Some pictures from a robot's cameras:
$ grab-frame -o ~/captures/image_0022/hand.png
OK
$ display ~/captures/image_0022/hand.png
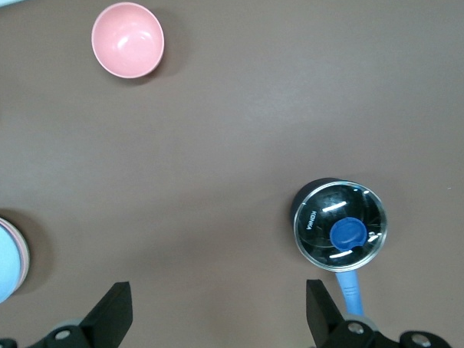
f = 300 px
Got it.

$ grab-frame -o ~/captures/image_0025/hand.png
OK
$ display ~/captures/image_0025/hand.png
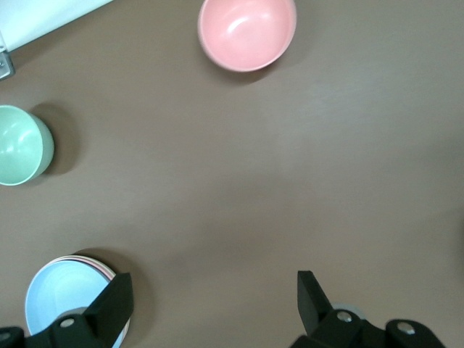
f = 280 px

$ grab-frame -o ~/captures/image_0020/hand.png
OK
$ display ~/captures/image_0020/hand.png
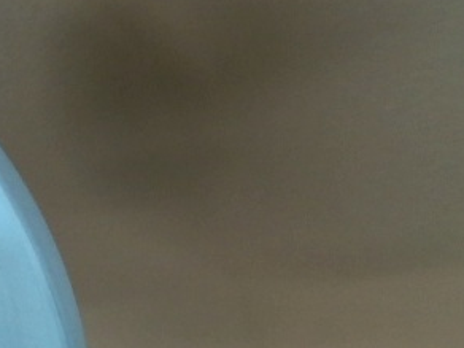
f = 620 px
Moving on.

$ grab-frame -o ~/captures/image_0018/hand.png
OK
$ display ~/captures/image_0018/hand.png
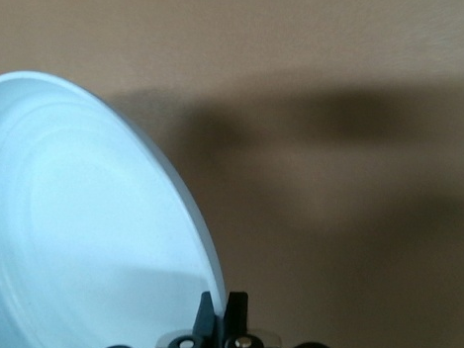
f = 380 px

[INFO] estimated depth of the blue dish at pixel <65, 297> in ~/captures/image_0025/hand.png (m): 0.500
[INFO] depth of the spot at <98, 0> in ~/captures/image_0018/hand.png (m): 0.266
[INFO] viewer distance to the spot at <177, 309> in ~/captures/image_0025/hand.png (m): 0.499
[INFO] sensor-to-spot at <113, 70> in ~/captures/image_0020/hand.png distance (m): 0.314
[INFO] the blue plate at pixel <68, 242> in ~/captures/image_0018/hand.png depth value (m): 0.217
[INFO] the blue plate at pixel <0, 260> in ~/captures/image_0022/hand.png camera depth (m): 0.627
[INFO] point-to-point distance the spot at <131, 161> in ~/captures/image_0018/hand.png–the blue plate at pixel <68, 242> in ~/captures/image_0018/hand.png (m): 0.071
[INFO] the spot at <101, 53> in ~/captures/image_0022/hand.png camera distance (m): 0.572
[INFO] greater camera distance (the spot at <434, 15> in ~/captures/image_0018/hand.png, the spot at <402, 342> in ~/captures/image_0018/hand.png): spot at <402, 342> in ~/captures/image_0018/hand.png
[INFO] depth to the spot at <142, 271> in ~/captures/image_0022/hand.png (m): 0.656
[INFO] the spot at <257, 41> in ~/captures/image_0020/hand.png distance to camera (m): 0.298
